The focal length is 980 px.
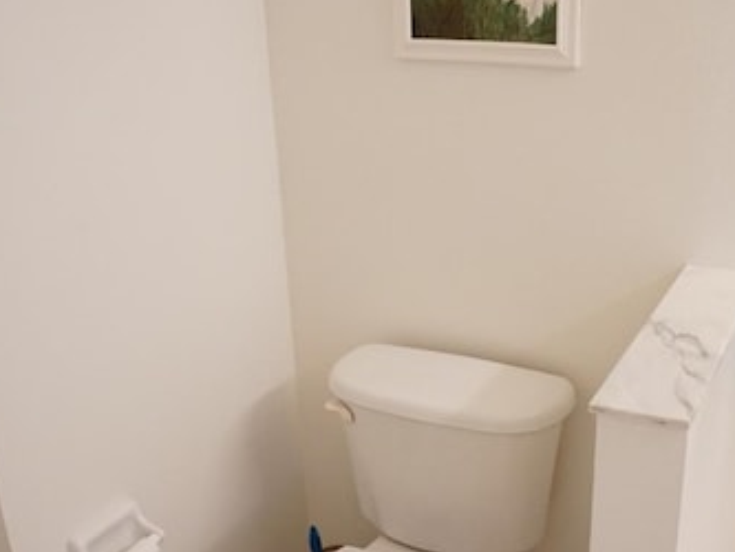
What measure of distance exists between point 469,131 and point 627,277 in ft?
1.27

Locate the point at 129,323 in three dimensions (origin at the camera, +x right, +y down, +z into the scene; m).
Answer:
(-0.40, 0.08, 1.68)

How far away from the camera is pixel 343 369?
184 cm

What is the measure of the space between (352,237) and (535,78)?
50cm

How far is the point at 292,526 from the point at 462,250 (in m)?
0.80

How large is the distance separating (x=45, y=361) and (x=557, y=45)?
0.96m

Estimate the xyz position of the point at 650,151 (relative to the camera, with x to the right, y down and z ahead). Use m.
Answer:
(0.47, -0.21, 1.62)

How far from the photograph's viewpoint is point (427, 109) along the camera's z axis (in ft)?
5.92

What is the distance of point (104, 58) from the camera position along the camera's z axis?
62.2 inches

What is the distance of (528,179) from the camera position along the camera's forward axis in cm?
175

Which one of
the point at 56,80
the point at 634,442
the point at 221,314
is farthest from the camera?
the point at 221,314

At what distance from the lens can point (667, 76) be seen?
1.58m

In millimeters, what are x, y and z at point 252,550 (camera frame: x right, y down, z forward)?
(-245, 589, 2088)

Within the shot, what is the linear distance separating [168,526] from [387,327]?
0.57m

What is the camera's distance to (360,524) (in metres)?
2.20

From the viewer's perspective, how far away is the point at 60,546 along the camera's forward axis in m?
1.60

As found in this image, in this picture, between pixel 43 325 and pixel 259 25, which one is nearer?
pixel 43 325

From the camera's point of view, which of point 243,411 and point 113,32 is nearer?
point 113,32

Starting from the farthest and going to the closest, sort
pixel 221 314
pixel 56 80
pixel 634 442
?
pixel 221 314, pixel 56 80, pixel 634 442

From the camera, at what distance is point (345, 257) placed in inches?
78.6

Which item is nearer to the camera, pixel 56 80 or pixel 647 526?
pixel 647 526

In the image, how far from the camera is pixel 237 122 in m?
1.89

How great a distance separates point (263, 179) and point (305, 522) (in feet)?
2.67
